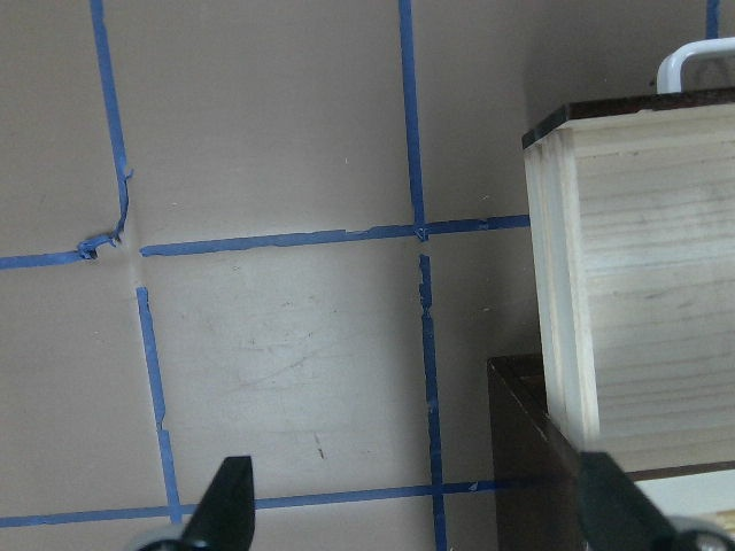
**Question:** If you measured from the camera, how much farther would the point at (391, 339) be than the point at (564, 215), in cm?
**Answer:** 17.3 cm

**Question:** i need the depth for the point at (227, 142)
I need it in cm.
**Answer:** 43.5 cm

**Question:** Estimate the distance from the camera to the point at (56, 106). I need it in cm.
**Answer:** 42.8 cm

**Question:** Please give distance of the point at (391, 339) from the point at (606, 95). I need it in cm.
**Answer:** 26.8 cm

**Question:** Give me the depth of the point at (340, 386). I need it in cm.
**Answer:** 46.9 cm

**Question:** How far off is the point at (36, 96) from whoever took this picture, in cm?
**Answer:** 42.7 cm

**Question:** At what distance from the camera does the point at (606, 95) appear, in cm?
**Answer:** 43.2 cm

